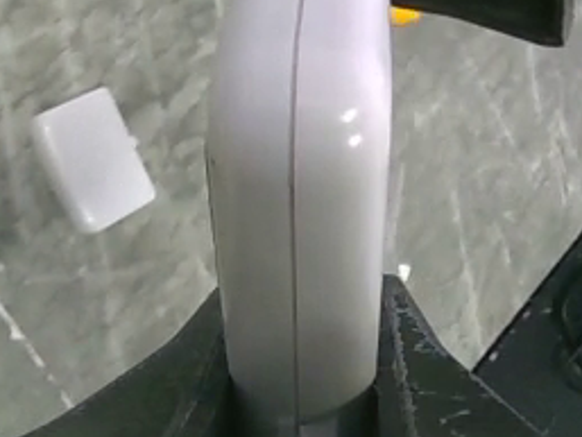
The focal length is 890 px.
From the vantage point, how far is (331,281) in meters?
0.09

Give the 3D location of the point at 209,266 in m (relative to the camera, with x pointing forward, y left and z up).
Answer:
(0.378, 0.034, -0.020)

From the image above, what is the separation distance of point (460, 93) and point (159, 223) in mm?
202

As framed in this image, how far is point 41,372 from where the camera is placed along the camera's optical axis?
33.3 cm

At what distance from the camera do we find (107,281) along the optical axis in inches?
13.77

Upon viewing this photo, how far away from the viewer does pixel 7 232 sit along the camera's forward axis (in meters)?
0.33

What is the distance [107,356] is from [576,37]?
0.37 meters

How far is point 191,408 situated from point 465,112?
417 mm

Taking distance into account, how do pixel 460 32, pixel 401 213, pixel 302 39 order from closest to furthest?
1. pixel 302 39
2. pixel 401 213
3. pixel 460 32

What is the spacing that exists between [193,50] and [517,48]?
0.740 ft

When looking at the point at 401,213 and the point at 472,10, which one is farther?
the point at 401,213

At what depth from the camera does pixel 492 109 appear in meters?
0.50

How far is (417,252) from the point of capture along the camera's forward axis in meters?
0.46

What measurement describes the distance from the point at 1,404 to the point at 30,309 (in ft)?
0.11

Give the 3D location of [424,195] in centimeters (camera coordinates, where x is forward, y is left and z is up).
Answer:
(46.1, -7.0, 1.2)

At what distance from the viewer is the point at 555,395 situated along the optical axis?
1.690ft

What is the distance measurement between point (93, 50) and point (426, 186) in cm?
19.2

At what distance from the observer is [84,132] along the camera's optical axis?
34.4cm

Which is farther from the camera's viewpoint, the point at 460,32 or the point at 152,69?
the point at 460,32

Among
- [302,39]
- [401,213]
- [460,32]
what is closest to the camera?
[302,39]

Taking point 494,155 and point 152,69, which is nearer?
point 152,69

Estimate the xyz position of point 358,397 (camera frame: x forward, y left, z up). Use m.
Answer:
(0.098, -0.008, -0.020)

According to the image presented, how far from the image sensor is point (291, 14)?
0.275 feet
